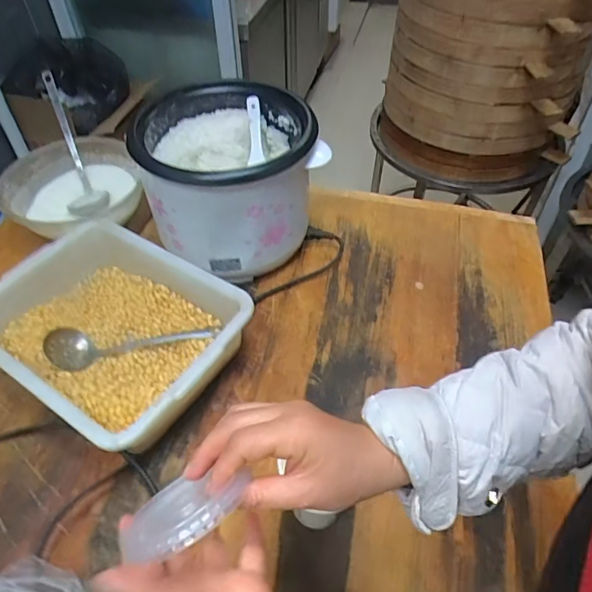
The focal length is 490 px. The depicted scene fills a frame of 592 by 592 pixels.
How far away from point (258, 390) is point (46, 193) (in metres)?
0.582

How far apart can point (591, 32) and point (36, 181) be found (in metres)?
1.319

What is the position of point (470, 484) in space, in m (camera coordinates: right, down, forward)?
(0.116, 0.126, 0.325)

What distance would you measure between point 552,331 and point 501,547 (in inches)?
12.06

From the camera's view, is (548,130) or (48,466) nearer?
(48,466)

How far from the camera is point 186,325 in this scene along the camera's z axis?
2.433ft

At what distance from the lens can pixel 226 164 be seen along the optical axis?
822 millimetres

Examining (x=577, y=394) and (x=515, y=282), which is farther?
(x=515, y=282)

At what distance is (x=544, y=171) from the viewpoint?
153.5 centimetres

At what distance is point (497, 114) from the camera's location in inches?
53.34

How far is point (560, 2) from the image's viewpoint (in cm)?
112.8

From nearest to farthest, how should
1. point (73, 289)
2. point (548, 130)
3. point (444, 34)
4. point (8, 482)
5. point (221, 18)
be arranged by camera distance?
point (8, 482) → point (73, 289) → point (444, 34) → point (548, 130) → point (221, 18)

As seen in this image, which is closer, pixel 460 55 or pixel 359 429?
pixel 359 429

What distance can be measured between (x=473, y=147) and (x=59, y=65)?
128.8 cm

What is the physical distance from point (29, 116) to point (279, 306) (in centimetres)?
114.7

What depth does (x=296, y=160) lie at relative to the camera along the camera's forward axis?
0.685m

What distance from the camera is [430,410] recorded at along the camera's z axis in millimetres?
342

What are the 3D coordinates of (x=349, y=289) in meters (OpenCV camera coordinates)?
(0.091, -0.012, 0.831)

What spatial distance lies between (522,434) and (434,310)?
0.464 meters

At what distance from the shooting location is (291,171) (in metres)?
0.698

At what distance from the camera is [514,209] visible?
1.633 metres

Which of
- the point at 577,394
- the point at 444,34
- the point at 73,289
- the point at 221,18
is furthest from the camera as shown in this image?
the point at 221,18

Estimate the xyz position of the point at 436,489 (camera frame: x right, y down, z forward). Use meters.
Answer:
(0.094, 0.129, 0.326)
